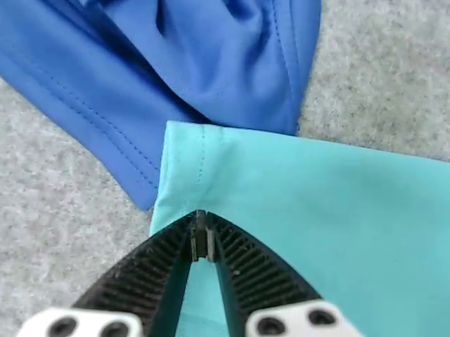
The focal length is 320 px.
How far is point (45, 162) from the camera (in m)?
0.137
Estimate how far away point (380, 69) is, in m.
0.142
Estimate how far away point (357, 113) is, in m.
0.142
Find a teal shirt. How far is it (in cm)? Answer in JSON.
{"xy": [316, 211], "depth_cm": 13.3}
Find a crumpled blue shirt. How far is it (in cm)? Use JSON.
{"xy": [211, 63], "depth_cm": 11.1}
